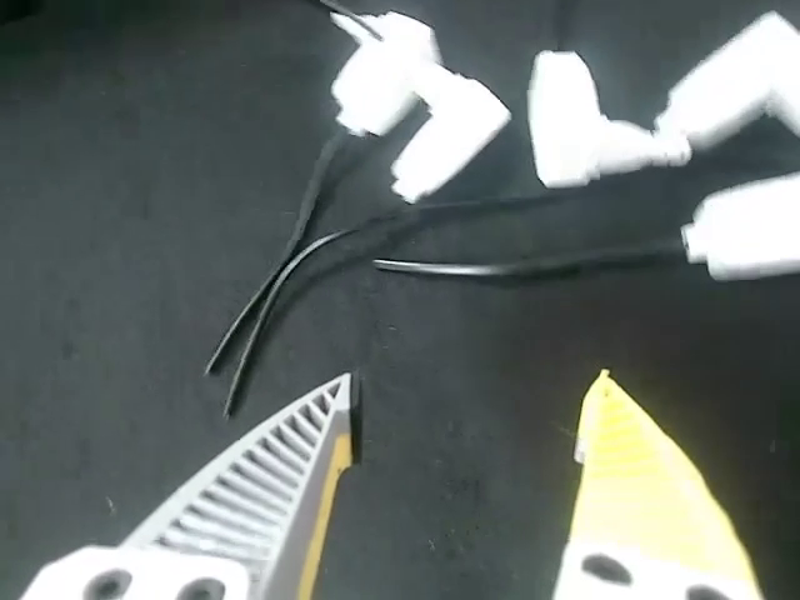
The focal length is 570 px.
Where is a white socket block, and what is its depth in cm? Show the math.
Location: (750, 230)
Endpoints: (738, 186), (751, 279)
Size in pixels = sqrt((751 - 738)^2 + (279 - 186)^2) = 94 px
Actual size: about 3.7 cm
Distance = focal length * actual size / size in pixels = 570 * 3.7 / 94 = 22.4 cm
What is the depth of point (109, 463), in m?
0.256
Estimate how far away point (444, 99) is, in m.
0.244
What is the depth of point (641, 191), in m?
0.246
